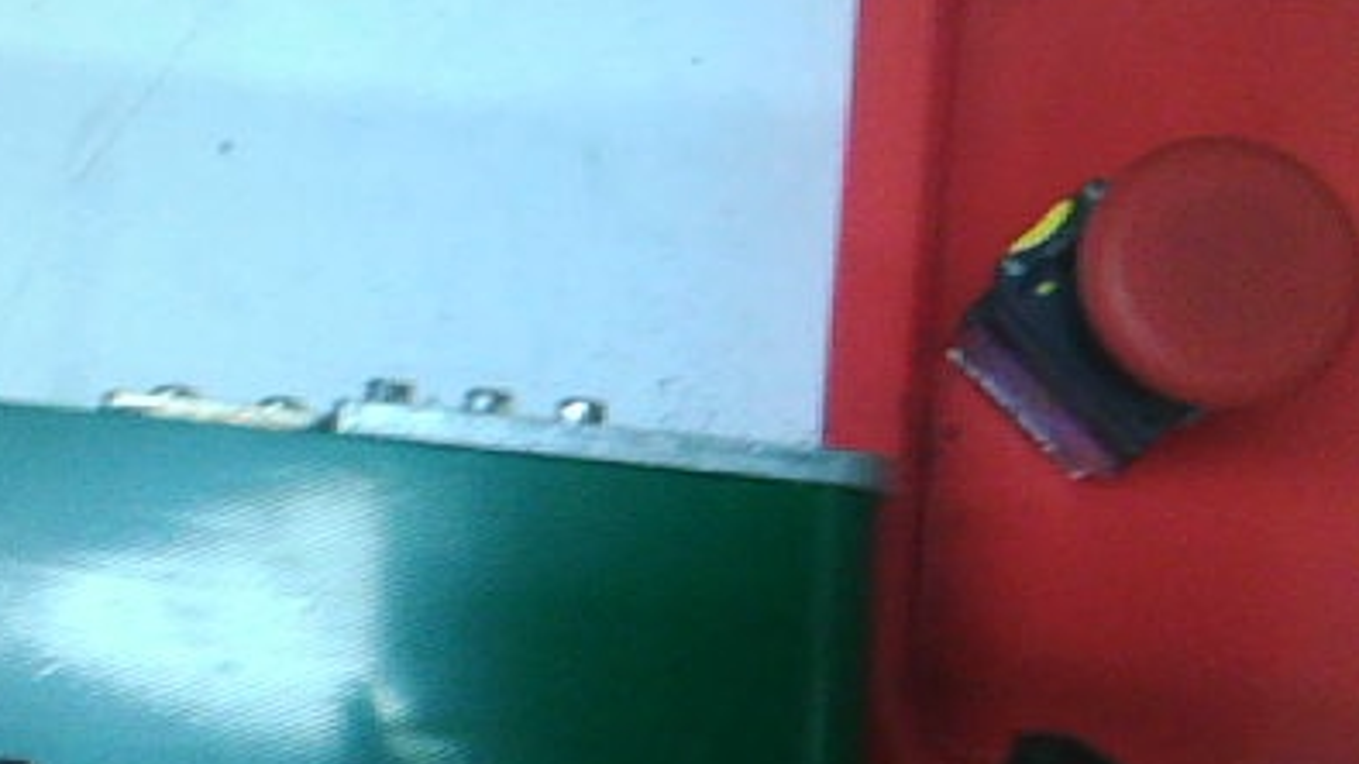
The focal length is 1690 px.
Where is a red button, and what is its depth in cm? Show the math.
Position in the image: (1219, 259)
Opposite edges: (1098, 211), (1347, 335)
Size in the image = sqrt((1347 - 1098)^2 + (335 - 211)^2) = 278 px
Actual size: about 3.7 cm
Distance = focal length * actual size / size in the image = 1690 * 3.7 / 278 = 22.5 cm
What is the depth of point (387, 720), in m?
0.23
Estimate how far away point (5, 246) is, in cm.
31.2
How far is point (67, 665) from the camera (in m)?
0.23
